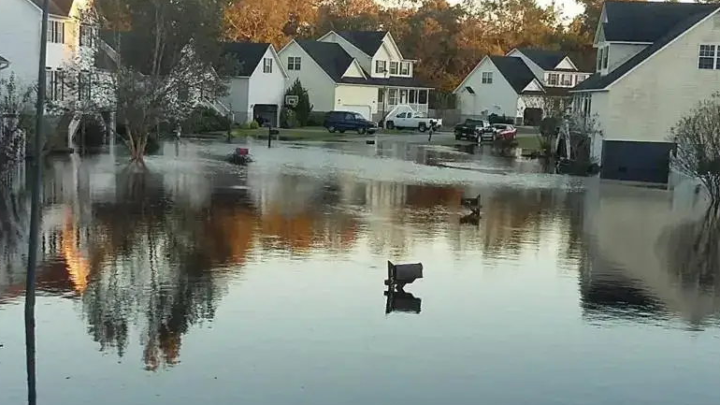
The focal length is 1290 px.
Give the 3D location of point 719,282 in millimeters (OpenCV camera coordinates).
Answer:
(6684, 1503, 24084)

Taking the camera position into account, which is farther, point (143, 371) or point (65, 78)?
point (65, 78)

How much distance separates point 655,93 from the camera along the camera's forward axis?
184ft

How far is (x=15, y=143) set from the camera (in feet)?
143

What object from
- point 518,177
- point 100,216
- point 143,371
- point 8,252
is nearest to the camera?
point 143,371

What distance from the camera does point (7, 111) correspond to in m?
46.4

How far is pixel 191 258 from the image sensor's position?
23946mm

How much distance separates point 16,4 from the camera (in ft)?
195

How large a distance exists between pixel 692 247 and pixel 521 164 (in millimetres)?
33328

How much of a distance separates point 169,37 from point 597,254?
3705 cm

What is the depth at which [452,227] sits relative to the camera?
31.8m

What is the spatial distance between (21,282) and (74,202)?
1381cm

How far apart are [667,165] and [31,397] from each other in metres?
46.3

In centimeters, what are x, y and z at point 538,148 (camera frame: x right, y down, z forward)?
(1070, -323, 7813)

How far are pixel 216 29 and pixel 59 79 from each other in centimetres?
798

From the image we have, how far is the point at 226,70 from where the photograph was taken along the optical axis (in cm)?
6604

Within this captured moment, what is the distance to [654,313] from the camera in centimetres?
2009

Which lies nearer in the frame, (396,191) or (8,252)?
(8,252)

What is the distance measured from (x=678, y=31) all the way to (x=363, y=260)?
1396 inches

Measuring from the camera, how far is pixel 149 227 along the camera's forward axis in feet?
94.8

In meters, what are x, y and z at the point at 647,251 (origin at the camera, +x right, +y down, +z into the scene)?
(6.36, 1.08, 28.66)

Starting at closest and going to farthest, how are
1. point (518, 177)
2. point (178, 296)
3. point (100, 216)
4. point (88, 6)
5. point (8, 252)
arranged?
1. point (178, 296)
2. point (8, 252)
3. point (100, 216)
4. point (518, 177)
5. point (88, 6)

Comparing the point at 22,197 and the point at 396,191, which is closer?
the point at 22,197
